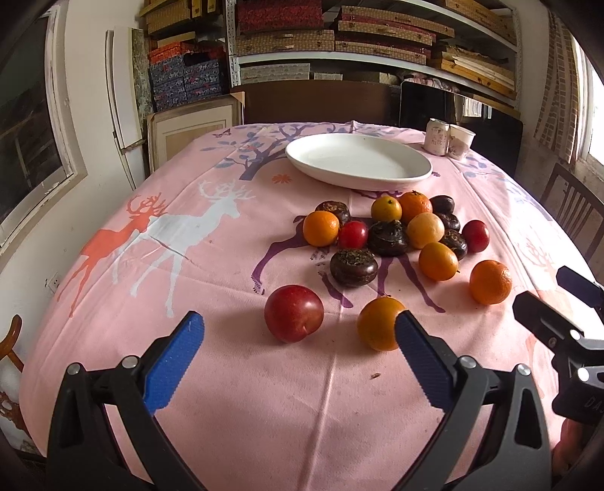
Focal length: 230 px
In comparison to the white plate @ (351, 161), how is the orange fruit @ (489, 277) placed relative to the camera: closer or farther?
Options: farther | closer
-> closer
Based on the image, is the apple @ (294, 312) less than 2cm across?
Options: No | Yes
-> No
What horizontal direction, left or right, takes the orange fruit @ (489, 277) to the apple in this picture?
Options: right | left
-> left
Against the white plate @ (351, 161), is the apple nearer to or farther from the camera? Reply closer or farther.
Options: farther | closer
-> closer
